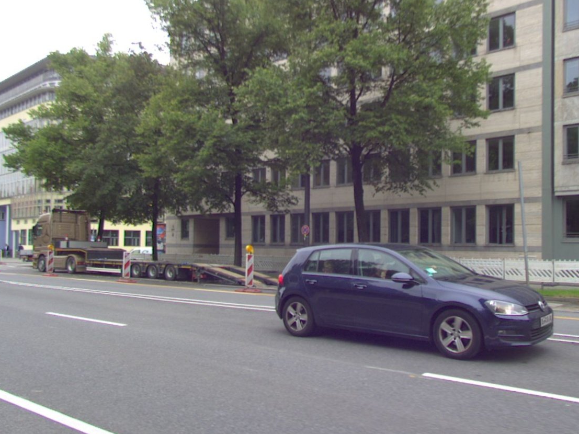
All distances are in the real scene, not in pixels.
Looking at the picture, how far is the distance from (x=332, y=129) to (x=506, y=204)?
11.1 metres

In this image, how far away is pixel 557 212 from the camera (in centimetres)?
2388

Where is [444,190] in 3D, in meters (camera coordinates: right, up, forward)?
(8.33, 1.36, 27.62)

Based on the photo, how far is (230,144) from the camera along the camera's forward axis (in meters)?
24.8

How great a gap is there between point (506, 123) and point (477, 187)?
3.35 metres

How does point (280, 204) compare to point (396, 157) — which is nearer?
point (396, 157)

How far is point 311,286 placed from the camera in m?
7.75

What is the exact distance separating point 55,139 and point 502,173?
2770 cm

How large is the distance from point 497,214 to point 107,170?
76.1 feet

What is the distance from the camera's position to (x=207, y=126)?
23755mm

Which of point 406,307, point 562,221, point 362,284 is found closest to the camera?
point 406,307

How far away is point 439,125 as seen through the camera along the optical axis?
23225 mm

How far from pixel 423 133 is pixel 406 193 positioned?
7.51 meters

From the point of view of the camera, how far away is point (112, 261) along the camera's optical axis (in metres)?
27.8

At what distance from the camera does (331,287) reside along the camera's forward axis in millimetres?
7628

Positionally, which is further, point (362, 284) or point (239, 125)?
point (239, 125)

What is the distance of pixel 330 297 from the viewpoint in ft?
24.8

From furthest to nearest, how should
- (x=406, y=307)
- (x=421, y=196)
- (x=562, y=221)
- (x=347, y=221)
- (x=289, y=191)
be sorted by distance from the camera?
(x=289, y=191)
(x=347, y=221)
(x=421, y=196)
(x=562, y=221)
(x=406, y=307)

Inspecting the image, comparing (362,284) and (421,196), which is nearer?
(362,284)

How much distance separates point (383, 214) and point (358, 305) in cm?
2344

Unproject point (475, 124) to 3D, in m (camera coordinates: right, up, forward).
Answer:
(8.90, 4.30, 24.62)

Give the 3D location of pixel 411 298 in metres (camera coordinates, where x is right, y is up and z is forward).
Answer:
(1.64, -1.06, 6.90)

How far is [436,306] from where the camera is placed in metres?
6.78
